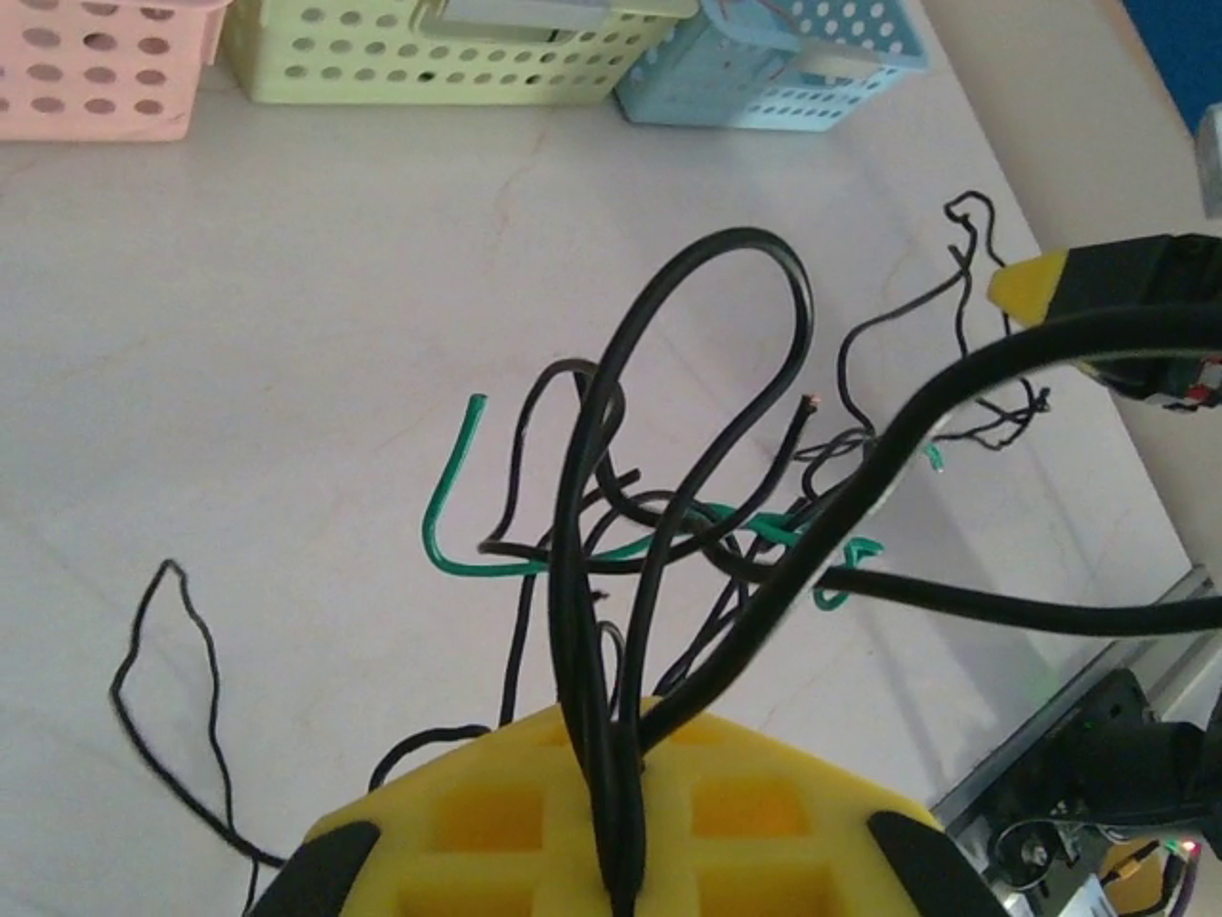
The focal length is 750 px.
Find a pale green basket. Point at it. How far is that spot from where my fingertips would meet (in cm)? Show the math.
Where the fingertips would meet: at (624, 737), depth ≈ 9.4 cm
Pale green basket: at (298, 52), depth ≈ 28.5 cm
Forward = object depth - fingertip depth = 28.5 - 9.4 = 19.1 cm
Right of the fingertips ≈ -12.2 cm
Down from the fingertips ≈ -19.0 cm
Straight-line distance = √(forward² + right² + down²) = √(19.1² + (-12.2)² + (-19.0)²) = 29.6 cm
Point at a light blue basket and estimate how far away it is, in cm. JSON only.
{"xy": [774, 65], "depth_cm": 41.1}
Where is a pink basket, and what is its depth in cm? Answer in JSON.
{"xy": [90, 71], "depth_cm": 23.6}
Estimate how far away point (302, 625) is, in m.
0.256
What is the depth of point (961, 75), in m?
0.733
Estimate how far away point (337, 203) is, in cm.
31.4
